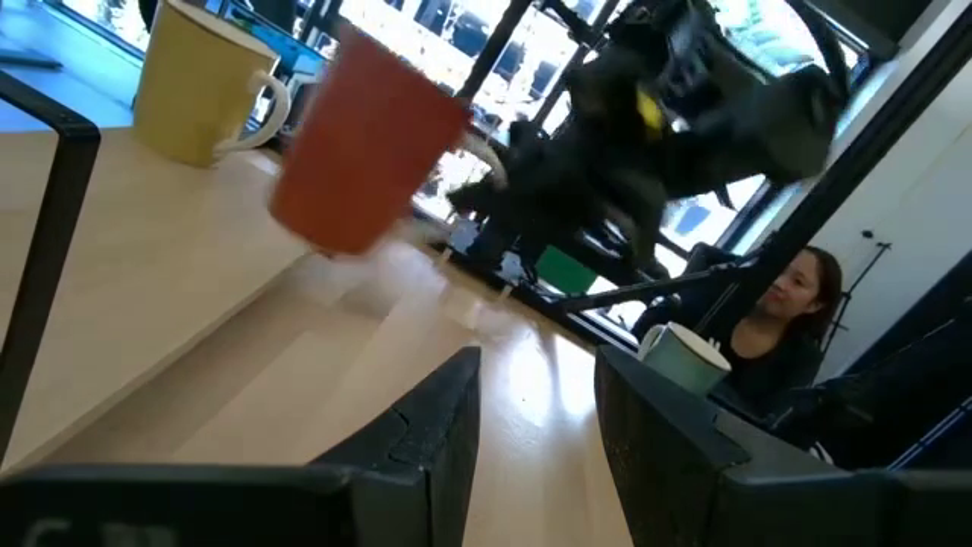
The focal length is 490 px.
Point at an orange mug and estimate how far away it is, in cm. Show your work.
Pixel: (383, 122)
Opposite edges: (297, 233), (412, 69)
Size in pixels = √((412 − 297)² + (233 − 69)²) = 200 px
Real size ≈ 12.1 cm
Distance = focal length × real size / size in pixels = 490 × 12.1 / 200 = 29.6 cm
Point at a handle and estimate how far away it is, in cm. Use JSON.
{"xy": [261, 78], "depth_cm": 41.7}
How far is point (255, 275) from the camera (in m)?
0.358
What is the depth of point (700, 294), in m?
0.776
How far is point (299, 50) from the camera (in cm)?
193.6
